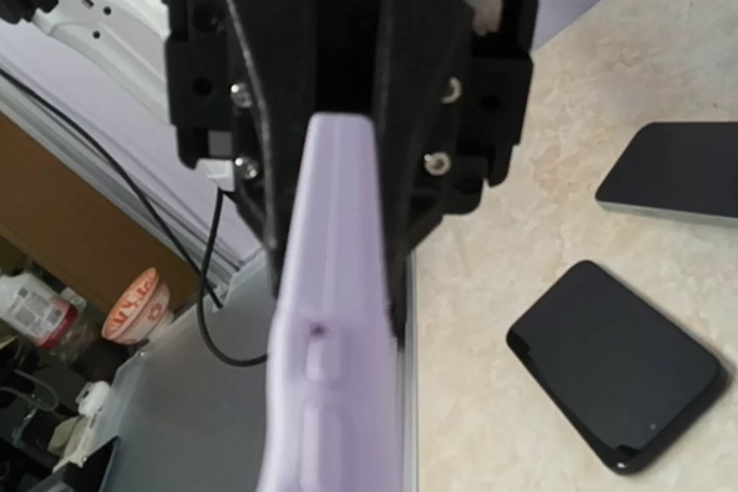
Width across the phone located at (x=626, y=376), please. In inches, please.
2.7 inches

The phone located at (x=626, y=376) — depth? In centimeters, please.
35.3 centimeters

